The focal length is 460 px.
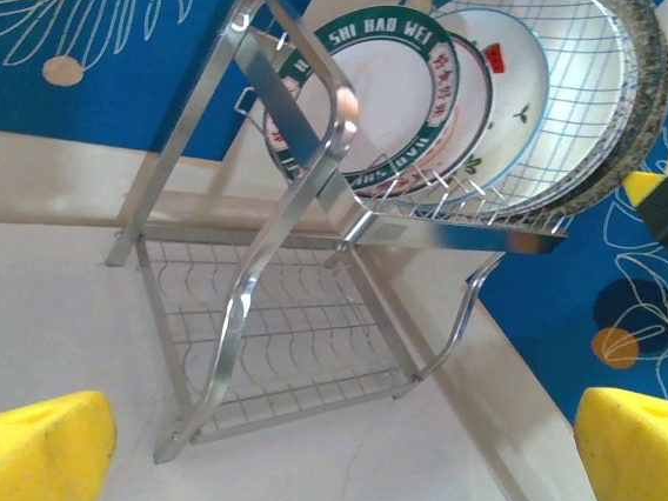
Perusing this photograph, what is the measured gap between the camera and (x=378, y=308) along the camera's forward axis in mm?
779

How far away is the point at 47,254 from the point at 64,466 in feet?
1.878

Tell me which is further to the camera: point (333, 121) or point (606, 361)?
point (606, 361)

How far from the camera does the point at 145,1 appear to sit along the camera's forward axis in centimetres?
45.2

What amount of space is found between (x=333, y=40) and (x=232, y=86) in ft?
0.701

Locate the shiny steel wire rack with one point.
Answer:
[453,236]

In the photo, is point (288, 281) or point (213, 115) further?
point (288, 281)

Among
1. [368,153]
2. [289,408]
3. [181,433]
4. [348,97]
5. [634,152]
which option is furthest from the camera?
[289,408]

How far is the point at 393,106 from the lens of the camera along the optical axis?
380 mm

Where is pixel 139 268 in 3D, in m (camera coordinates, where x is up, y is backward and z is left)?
(-0.024, -0.622, 0.262)

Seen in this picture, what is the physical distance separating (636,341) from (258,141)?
24.62 inches

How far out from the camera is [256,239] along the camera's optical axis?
0.366 meters

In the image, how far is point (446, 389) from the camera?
82.3cm

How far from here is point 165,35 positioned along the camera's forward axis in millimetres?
489

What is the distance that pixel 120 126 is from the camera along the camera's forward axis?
0.549m

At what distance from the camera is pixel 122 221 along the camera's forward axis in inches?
26.52

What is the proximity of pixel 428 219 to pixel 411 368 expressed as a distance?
1.413 feet

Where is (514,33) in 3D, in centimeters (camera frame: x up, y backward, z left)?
(19.9, -41.7, -16.6)
